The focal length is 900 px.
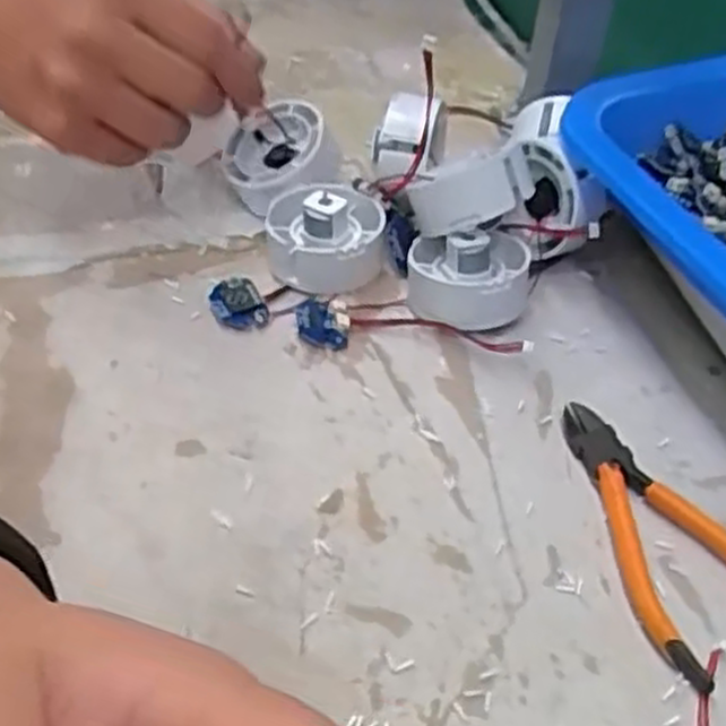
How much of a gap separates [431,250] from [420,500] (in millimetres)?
130

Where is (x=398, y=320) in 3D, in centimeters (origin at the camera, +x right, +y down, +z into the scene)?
(1.7, -1.8, 41.3)

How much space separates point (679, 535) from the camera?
12.94 inches

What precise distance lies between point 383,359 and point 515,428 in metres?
0.066

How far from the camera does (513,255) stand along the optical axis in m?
0.414

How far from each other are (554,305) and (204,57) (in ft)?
0.625

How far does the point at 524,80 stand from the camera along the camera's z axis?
1.845 feet

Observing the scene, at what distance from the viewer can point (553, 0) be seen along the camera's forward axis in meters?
0.502

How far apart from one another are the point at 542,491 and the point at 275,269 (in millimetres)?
168

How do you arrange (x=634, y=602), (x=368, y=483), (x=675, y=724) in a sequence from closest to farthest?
(x=675, y=724), (x=634, y=602), (x=368, y=483)

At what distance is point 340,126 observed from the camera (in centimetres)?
53.6

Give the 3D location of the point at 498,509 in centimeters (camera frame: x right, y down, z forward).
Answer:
(5.2, 5.7, 34.0)

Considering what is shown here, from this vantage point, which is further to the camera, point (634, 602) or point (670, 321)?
point (670, 321)

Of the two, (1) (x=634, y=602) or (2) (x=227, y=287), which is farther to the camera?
(2) (x=227, y=287)

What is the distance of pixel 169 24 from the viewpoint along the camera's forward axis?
40.1 cm

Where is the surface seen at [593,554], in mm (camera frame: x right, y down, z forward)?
(86, 71, 322)

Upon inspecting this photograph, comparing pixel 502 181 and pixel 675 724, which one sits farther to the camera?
pixel 502 181

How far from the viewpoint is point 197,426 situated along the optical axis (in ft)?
1.200

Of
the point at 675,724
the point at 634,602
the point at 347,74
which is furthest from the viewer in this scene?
the point at 347,74

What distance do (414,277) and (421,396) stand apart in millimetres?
57

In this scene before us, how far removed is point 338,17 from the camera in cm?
63.4

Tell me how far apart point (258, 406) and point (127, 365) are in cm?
5.9

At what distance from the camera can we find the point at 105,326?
40.5 cm
